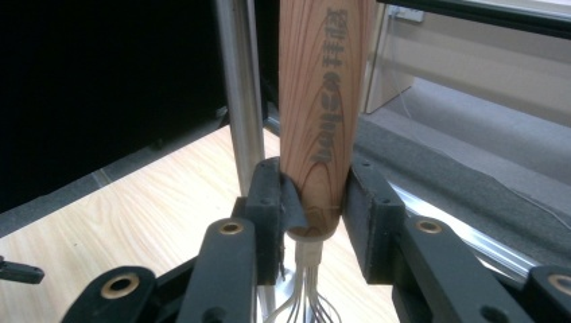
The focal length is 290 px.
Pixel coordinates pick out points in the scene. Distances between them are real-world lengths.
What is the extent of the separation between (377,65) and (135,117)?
1.177 m

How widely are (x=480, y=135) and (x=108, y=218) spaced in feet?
5.534

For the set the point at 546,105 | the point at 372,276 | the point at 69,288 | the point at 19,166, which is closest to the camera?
the point at 372,276

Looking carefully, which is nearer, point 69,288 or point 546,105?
point 69,288

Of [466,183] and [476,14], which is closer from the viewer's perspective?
[476,14]

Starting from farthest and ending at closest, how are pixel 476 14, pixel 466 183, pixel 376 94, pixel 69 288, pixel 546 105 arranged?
pixel 376 94, pixel 466 183, pixel 546 105, pixel 476 14, pixel 69 288

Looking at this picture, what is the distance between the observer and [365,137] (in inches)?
60.19

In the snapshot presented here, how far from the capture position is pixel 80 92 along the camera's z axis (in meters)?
0.900

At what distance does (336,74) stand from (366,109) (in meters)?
1.687

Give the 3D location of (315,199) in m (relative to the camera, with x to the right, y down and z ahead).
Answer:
(0.010, 0.012, 0.093)

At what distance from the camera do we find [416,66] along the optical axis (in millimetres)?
1370

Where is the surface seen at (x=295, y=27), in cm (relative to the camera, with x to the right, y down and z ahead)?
(0.3, -3.5, 7.7)

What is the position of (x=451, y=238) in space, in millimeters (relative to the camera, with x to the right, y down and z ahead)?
(38, 18, 66)

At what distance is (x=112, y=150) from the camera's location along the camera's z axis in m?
1.082

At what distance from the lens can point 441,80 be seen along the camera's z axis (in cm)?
131.9

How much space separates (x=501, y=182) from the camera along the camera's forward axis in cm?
127.3

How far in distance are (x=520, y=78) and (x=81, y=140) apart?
5.261 ft

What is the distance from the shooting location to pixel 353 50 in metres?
0.077

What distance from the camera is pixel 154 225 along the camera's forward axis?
455mm

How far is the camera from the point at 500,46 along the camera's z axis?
109.5 centimetres

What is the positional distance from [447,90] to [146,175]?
1.905m

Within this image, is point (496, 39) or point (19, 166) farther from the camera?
point (496, 39)

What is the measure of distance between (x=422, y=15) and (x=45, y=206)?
1662 millimetres
